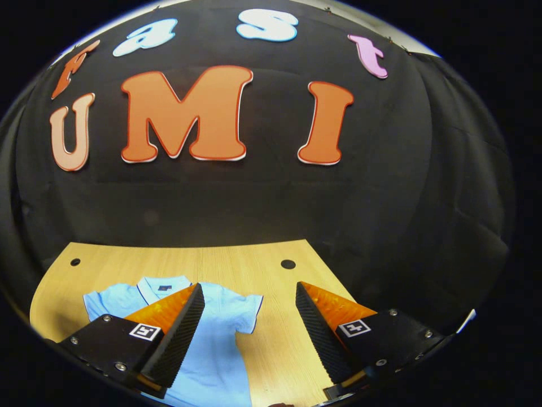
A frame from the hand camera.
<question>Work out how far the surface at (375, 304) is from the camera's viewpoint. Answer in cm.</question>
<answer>74.2</answer>
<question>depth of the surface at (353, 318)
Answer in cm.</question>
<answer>8.0</answer>
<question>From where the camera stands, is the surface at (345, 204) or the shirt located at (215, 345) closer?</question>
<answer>shirt located at (215, 345)</answer>
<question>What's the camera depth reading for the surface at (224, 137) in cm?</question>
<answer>43.9</answer>
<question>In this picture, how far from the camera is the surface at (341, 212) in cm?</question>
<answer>69.1</answer>
